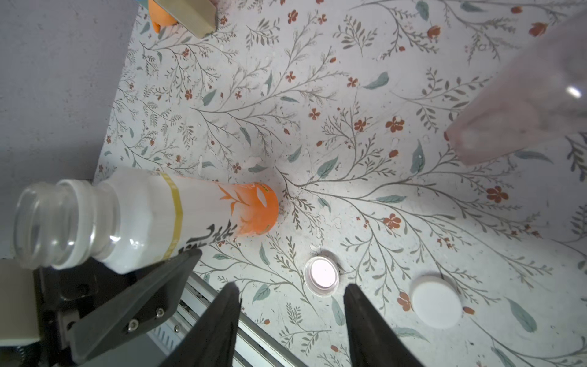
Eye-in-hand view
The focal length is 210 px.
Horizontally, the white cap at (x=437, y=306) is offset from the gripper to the right.
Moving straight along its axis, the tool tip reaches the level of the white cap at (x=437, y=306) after 5.7 centimetres.
